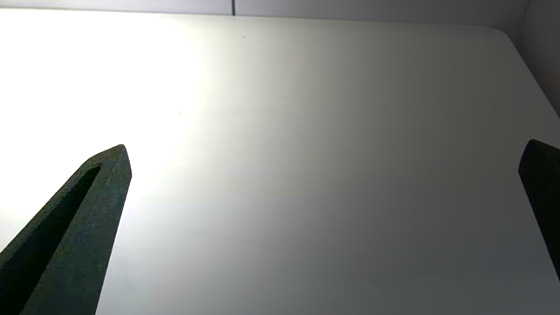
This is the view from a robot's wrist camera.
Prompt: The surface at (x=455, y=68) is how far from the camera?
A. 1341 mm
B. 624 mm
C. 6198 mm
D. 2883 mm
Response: B. 624 mm

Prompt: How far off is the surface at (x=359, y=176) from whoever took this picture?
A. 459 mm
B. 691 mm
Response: A. 459 mm

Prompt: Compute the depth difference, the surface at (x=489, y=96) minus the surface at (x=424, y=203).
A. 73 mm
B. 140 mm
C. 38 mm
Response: B. 140 mm

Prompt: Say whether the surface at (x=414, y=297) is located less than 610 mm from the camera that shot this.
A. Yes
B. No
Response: A. Yes

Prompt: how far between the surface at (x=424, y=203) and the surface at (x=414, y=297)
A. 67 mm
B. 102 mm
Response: B. 102 mm

